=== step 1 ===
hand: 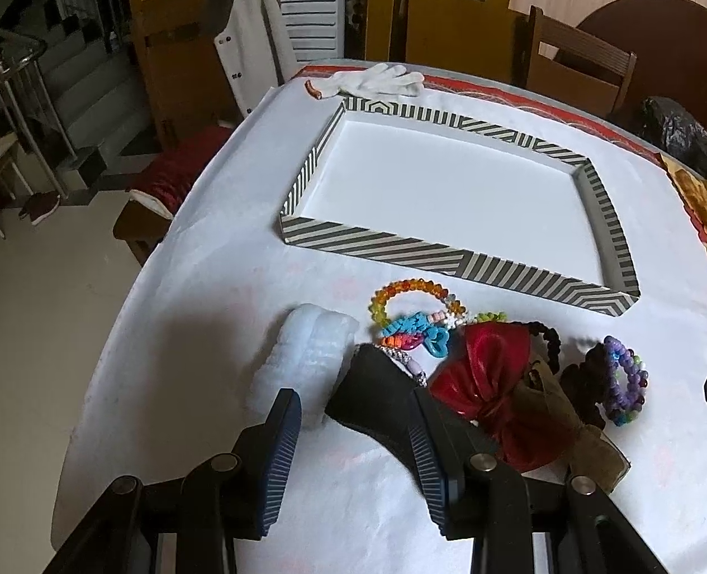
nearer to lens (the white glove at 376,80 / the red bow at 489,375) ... the red bow
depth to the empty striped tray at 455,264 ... 26.2 centimeters
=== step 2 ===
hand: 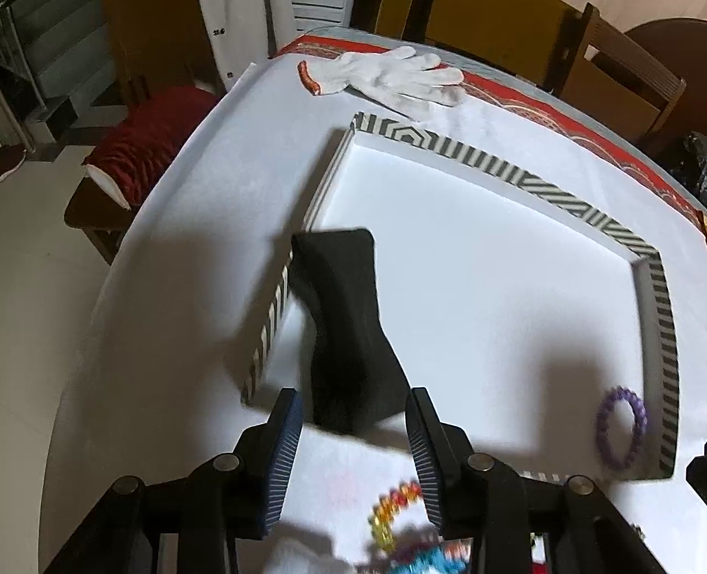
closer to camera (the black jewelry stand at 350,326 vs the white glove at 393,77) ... the black jewelry stand
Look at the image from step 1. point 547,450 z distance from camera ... 18.0 centimeters
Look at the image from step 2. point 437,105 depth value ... 32.8 centimeters
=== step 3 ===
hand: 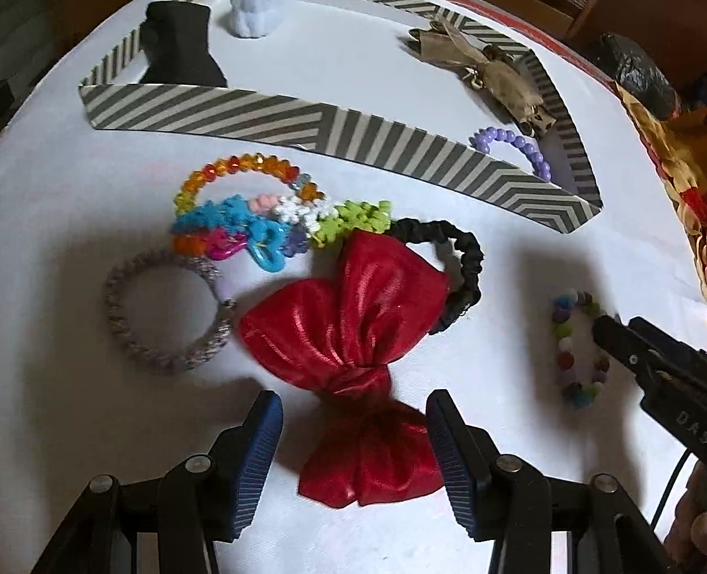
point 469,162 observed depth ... 16.6 centimeters
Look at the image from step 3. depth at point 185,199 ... 14.7 centimeters
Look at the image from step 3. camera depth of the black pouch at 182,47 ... 14.6 centimeters
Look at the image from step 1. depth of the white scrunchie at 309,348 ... 20.2 centimeters
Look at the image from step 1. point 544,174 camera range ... 37.1 centimeters
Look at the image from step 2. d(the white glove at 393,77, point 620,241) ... 29.0 centimeters
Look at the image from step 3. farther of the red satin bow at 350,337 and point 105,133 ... point 105,133
